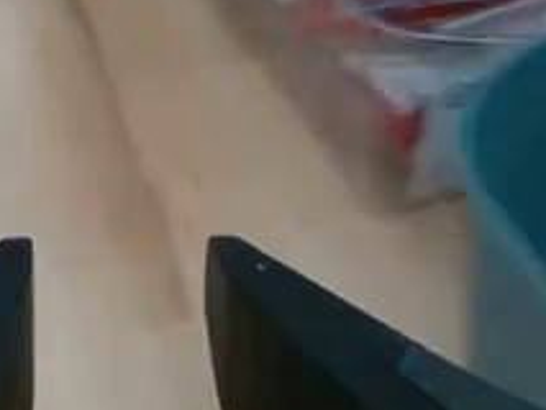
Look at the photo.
Which of the surface at (367, 11) and the surface at (270, 375) is at the greater distance from the camera?
the surface at (367, 11)
the depth at the surface at (255, 83) (metres)?
0.410 meters
Along the camera's optical axis, how much farther is the surface at (170, 52) than the surface at (431, 52) (metres)?
0.082 meters
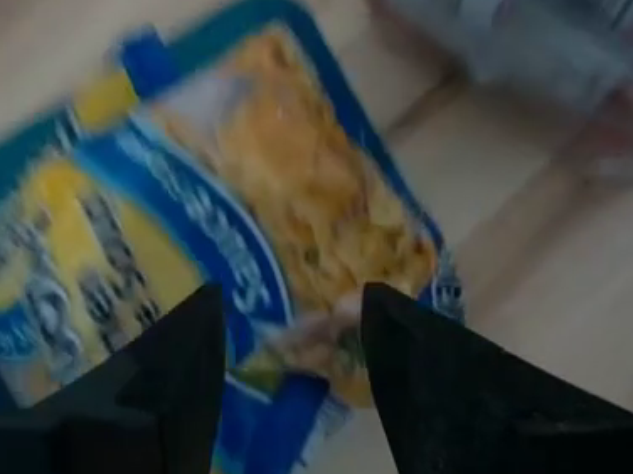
Which of the surface at (324, 237) and the surface at (46, 98) is at the greater distance from the camera?
the surface at (46, 98)
the depth at the surface at (431, 185) (metres)?
0.207 meters
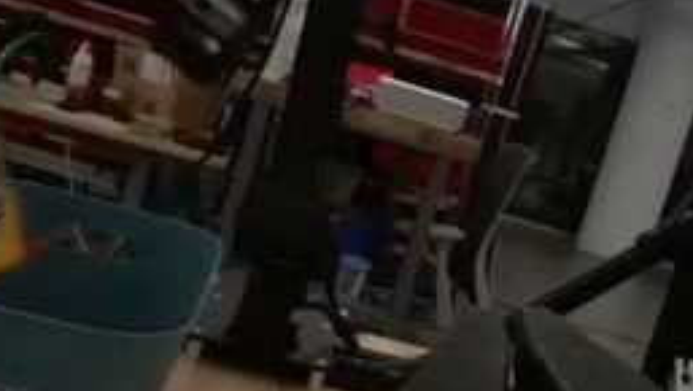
Which of the surface at (200, 265) and the surface at (138, 79) is at the greater distance from the camera?
the surface at (138, 79)
the depth at the surface at (454, 187) (metres)?
3.249 meters
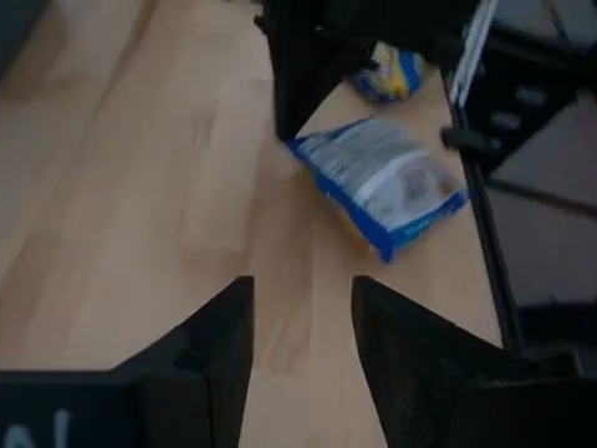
Which of the surface at (188, 98) and the surface at (34, 203) is at the greater distance from the camera?
the surface at (188, 98)
the depth at the surface at (61, 20) (metres)?
0.349 meters
